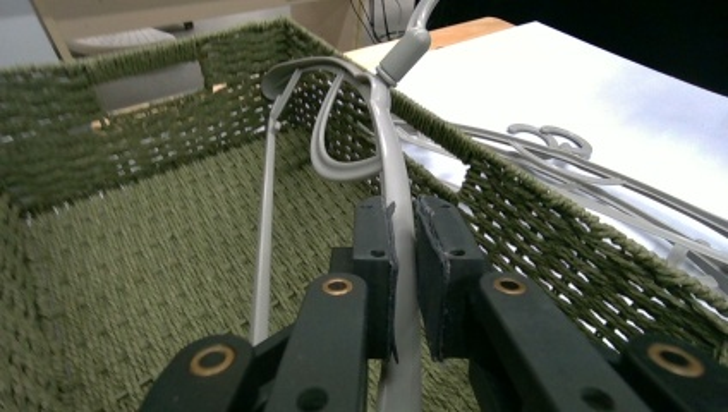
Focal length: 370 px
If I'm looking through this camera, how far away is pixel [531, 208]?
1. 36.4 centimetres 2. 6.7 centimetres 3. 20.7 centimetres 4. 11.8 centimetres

3

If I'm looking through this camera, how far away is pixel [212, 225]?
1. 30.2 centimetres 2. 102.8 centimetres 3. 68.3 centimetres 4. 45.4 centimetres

1

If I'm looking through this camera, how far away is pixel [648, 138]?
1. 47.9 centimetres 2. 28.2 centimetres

1

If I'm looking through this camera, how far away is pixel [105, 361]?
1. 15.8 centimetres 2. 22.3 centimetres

2

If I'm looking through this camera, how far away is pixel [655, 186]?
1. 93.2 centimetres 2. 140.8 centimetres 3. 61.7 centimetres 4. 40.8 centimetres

4

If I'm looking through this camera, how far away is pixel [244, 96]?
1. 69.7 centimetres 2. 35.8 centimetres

2

